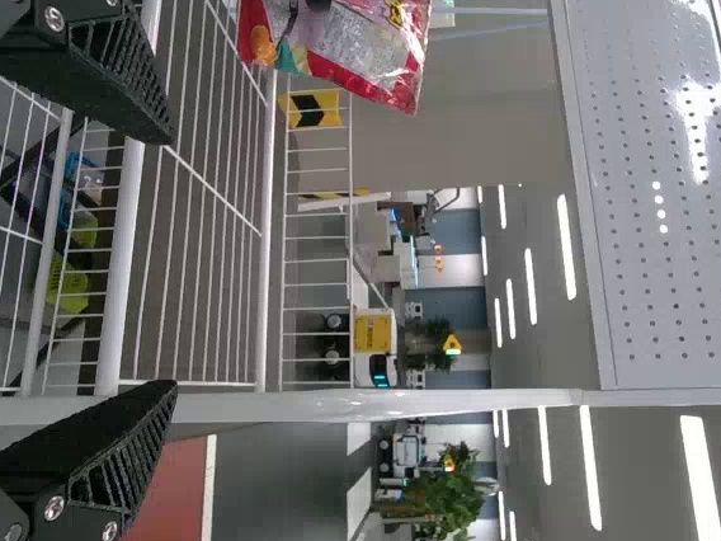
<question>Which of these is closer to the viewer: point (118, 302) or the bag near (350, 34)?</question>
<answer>Point (118, 302)</answer>
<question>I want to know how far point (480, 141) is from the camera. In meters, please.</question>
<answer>1.976 meters</answer>
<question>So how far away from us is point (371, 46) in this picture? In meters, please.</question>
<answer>0.538 meters</answer>
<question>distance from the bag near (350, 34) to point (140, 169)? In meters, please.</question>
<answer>0.311 meters</answer>
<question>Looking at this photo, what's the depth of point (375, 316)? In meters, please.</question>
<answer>4.914 meters</answer>
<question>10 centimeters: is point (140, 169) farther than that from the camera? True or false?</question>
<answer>True</answer>
